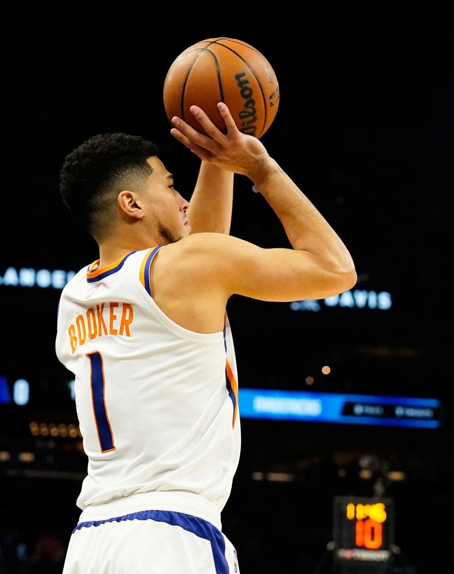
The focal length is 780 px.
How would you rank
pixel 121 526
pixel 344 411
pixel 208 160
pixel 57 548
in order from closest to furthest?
1. pixel 121 526
2. pixel 208 160
3. pixel 57 548
4. pixel 344 411

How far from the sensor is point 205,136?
229 cm

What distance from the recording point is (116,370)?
2059 mm

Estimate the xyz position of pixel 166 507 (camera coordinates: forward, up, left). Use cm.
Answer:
(192, -54, 15)

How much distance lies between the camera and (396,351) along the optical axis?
1555 cm

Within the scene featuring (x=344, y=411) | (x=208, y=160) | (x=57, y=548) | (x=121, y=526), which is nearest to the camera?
(x=121, y=526)

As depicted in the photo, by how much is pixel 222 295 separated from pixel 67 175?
2.14 feet

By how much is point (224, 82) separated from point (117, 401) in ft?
3.39

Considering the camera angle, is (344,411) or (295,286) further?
(344,411)

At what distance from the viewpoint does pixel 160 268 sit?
2051 mm

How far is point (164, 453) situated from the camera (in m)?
1.96

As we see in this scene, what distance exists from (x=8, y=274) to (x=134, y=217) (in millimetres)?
10632

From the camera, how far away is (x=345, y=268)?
214 cm

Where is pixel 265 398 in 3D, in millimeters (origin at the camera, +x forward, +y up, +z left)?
(13945, -1991, -690)

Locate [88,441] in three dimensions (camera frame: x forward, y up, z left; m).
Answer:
(2.12, -0.42, 0.38)

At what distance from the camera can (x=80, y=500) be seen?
2.11 m

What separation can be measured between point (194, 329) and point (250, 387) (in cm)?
1218

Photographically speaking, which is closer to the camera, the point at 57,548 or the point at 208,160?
the point at 208,160

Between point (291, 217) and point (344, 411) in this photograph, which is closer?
point (291, 217)

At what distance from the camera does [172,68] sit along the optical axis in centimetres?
253

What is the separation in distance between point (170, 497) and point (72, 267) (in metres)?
10.9

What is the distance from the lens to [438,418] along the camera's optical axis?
14078 mm

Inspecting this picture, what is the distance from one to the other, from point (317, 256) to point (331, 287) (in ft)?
0.30
